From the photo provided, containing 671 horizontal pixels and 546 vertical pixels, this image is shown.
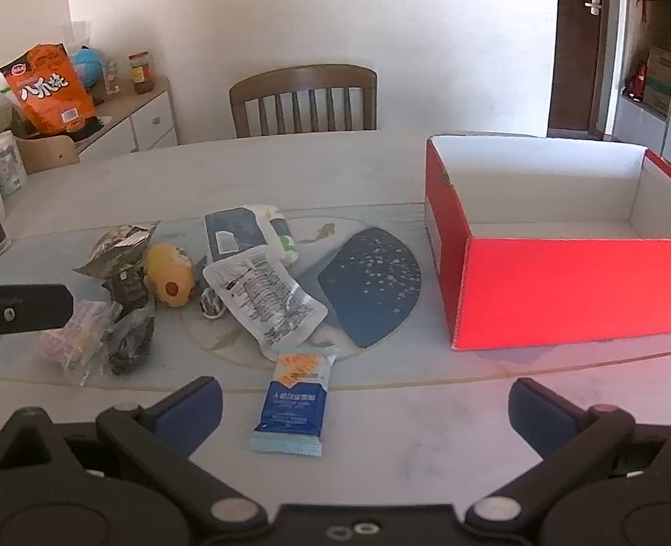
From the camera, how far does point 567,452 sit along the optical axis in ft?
0.23

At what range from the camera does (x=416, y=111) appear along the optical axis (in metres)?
1.36

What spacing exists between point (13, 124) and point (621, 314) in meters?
1.24

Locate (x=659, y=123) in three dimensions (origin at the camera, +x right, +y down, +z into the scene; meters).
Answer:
(1.914, -0.917, 2.054)

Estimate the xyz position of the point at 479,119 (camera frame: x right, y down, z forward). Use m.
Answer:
(0.463, -0.504, 1.351)

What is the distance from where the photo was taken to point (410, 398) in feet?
1.03

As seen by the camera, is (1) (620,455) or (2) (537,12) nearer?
(1) (620,455)

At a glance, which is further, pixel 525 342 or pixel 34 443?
pixel 525 342

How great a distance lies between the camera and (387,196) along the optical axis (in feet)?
1.87

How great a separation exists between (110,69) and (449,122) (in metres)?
1.14

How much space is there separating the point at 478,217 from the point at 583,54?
108.66 inches

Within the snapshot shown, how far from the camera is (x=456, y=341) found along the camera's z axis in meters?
0.33

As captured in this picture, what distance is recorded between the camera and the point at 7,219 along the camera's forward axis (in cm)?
67.4

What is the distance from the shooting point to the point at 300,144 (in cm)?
74.9

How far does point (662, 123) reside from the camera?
2025 millimetres

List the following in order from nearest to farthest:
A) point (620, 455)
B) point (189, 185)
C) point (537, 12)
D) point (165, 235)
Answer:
1. point (620, 455)
2. point (165, 235)
3. point (189, 185)
4. point (537, 12)

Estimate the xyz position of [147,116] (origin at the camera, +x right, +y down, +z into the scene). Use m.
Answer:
(-0.527, -0.433, 1.116)

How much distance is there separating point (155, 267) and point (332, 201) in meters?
0.25

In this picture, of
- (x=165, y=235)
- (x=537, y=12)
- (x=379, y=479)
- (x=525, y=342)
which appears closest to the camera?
(x=379, y=479)

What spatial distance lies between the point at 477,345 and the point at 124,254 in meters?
0.39

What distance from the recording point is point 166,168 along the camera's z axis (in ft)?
2.42

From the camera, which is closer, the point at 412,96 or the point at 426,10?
the point at 426,10

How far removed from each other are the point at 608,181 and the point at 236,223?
419 millimetres
